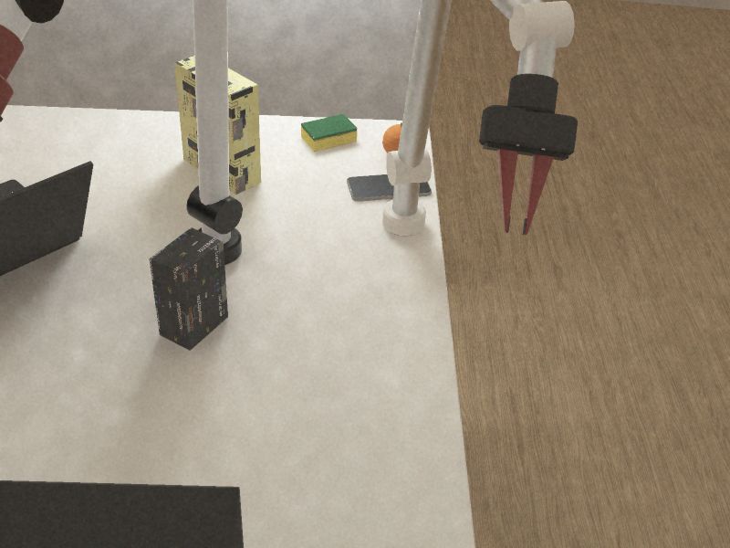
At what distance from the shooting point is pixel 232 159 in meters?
1.664

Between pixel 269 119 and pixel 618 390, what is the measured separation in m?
1.203

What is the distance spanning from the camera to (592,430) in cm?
232.7

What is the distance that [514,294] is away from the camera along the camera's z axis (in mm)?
2726

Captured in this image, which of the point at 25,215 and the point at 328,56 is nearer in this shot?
the point at 25,215

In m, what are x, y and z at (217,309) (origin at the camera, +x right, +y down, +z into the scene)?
(-0.229, 0.055, 1.411)

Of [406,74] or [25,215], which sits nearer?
[25,215]

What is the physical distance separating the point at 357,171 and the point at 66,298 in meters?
0.617

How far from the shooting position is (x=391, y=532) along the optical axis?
1154 millimetres

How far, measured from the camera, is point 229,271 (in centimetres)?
153.7

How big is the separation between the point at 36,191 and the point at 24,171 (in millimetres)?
411

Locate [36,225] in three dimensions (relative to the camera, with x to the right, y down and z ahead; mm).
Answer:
(-522, -78, 1448)

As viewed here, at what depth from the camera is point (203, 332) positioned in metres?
1.403

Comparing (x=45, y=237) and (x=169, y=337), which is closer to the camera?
(x=169, y=337)

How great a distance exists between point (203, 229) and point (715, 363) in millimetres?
1641

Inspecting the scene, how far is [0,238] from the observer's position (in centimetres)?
140.8

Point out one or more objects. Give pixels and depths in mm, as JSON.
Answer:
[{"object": "sponge", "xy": [328, 132], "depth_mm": 1834}, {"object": "box", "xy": [190, 288], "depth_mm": 1322}]

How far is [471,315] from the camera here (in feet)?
8.676
